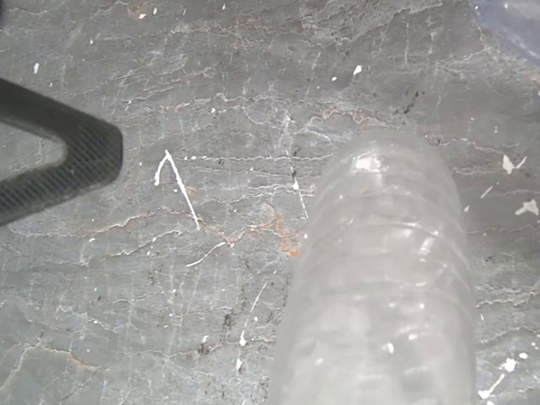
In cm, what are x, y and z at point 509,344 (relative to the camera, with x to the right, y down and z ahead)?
(11.3, 6.3, 19.0)

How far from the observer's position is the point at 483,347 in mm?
197

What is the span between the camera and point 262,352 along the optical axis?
0.267m

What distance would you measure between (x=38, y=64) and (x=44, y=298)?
8.36 inches

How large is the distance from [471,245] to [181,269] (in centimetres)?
19.2

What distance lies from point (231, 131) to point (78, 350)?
18.2 cm

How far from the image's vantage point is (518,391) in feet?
0.601

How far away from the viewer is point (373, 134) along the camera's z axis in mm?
261

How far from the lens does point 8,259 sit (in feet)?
1.406

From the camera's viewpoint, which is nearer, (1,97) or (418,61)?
(1,97)

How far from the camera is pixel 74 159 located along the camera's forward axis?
0.143m

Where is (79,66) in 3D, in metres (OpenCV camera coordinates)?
(-0.156, -0.108, 0.443)

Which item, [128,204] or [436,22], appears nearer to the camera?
[436,22]

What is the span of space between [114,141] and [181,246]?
0.184 m

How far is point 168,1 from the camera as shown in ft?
1.312

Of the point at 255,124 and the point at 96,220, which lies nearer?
the point at 255,124

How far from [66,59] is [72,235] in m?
0.160

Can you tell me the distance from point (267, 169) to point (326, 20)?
0.332 feet

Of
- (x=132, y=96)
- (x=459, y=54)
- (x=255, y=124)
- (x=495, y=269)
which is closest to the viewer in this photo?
(x=495, y=269)

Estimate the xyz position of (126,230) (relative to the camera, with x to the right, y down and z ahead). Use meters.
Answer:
(-0.098, 0.020, 0.358)

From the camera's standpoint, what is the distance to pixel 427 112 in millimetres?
245

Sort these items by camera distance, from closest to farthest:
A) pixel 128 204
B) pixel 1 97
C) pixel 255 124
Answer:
pixel 1 97
pixel 255 124
pixel 128 204

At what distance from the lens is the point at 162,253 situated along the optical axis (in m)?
0.333
